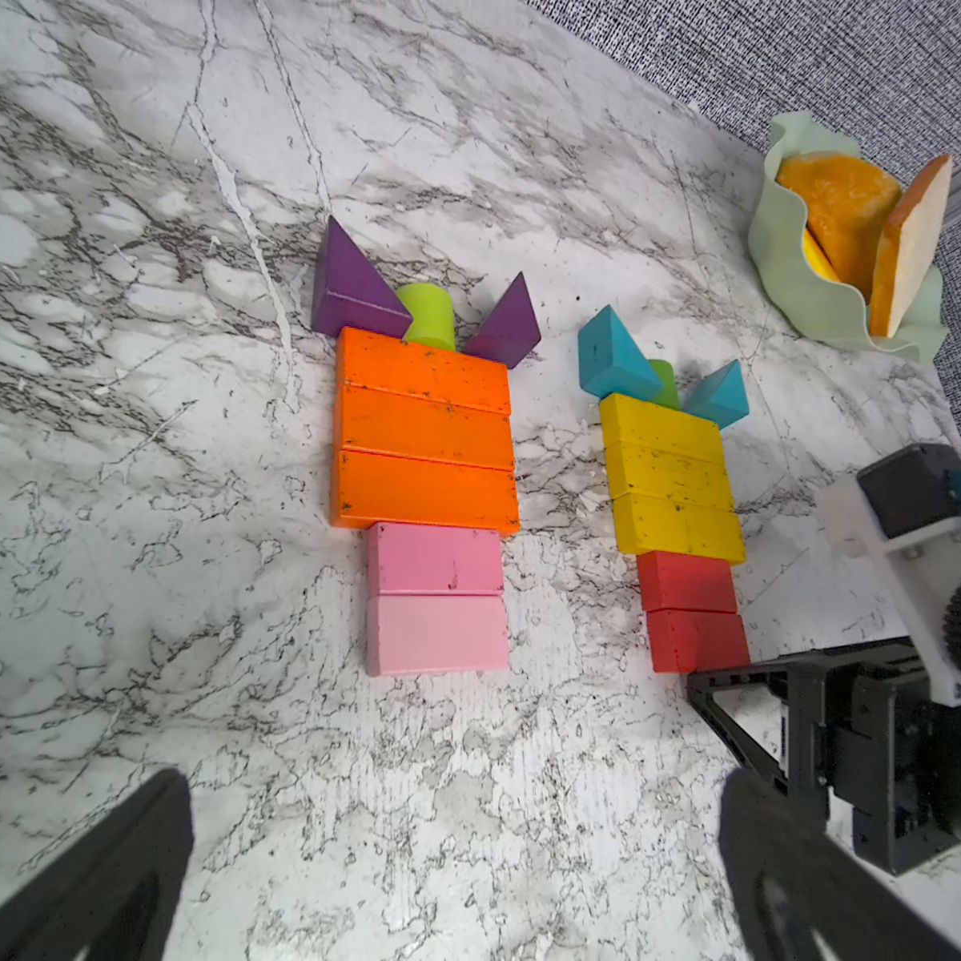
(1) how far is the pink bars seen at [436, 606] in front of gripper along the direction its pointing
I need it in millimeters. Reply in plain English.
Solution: Estimated 118 mm.
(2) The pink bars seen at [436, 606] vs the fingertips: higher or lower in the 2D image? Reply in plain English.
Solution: In the 2D image, the pink bars seen at [436, 606] appears higher than the fingertips.
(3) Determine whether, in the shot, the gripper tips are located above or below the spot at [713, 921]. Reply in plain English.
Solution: The gripper tips appear above the spot at [713, 921] in the shot.
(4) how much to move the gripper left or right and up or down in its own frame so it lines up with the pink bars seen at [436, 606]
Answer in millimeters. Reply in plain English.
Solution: Shift 3 mm to the left and 54 mm down.
